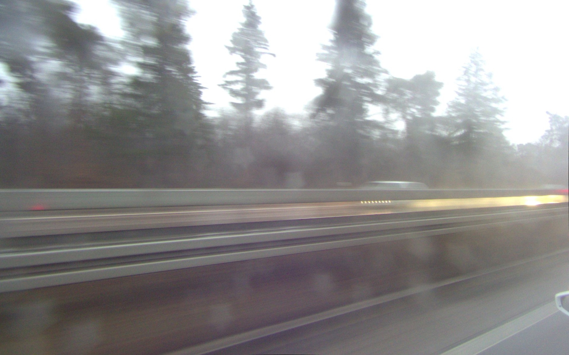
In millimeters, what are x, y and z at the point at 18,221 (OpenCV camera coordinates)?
(-2400, 356, 2608)

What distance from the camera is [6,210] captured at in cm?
253

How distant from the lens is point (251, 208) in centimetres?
376

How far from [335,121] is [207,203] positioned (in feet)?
113

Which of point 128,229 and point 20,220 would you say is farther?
point 128,229

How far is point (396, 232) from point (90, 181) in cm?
435

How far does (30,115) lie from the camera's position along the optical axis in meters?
23.2

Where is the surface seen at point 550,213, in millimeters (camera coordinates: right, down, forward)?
(7506, 935, 8299)

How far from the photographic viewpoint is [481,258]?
4.69m

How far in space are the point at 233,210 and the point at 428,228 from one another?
12.3ft

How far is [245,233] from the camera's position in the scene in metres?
3.54

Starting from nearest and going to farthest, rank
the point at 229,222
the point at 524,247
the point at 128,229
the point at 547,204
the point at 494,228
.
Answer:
the point at 128,229
the point at 229,222
the point at 524,247
the point at 494,228
the point at 547,204

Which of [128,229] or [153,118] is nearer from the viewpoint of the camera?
[128,229]

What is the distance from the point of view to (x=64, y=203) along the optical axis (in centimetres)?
274

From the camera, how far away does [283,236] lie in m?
3.73

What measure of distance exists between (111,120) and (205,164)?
10.9 metres

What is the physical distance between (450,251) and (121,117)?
82.1ft

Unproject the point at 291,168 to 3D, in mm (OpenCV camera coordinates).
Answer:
(545, -1192, 32861)

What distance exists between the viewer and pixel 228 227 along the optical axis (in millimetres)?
3866

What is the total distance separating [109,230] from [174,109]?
24.5 metres

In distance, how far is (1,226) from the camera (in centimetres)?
248

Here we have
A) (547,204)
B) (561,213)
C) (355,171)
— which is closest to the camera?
(561,213)

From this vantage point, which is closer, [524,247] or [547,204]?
[524,247]
